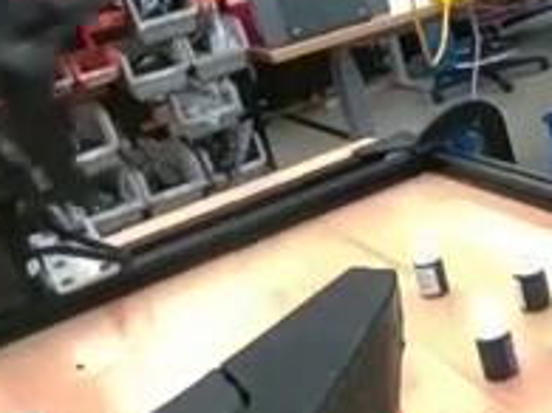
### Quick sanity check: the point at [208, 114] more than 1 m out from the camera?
Yep.

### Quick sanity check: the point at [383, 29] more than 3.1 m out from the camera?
Nope.

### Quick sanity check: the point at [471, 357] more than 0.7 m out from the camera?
Nope.

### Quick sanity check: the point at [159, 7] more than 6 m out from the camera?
Nope.

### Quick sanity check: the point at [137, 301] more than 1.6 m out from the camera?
Nope.

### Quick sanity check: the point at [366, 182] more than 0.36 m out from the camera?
Yep.

